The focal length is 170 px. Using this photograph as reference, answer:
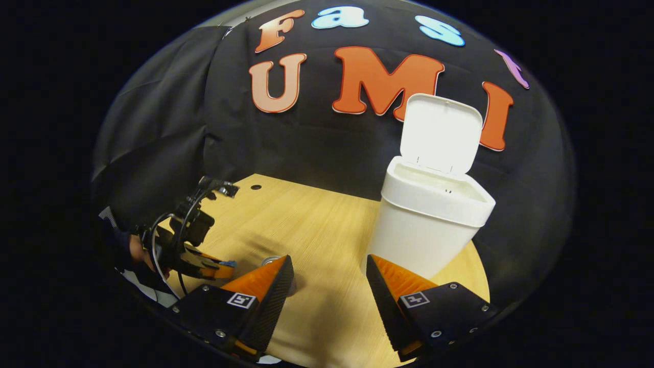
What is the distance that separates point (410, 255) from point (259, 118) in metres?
0.762

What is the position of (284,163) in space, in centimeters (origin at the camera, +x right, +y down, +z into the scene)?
(-20.9, -14.0, 74.3)

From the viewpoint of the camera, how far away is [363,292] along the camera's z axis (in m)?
0.285

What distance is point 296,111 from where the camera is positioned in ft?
1.789

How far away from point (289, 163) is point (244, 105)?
39.5 cm

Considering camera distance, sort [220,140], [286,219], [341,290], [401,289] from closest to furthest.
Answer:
[401,289] < [341,290] < [286,219] < [220,140]

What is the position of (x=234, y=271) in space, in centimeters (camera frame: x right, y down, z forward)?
(-22.5, 21.9, 29.7)

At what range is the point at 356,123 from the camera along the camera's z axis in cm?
50.1

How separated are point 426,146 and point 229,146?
830 mm

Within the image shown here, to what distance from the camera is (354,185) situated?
67.3 cm

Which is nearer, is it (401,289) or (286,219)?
(401,289)

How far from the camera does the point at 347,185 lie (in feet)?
2.255

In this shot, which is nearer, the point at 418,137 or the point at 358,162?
the point at 418,137

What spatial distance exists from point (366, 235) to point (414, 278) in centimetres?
39.1

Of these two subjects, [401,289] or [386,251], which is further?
[386,251]

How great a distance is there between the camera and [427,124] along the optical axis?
290 mm

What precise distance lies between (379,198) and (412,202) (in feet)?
1.541

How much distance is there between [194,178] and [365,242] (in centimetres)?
85.1

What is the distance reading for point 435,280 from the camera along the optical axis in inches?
11.24

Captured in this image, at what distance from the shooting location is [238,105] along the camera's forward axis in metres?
0.594

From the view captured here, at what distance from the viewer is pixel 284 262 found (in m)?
0.131

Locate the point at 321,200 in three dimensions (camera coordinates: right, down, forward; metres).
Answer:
(-0.031, 0.050, 0.655)

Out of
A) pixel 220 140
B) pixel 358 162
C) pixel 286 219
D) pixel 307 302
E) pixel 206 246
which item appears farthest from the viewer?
pixel 220 140
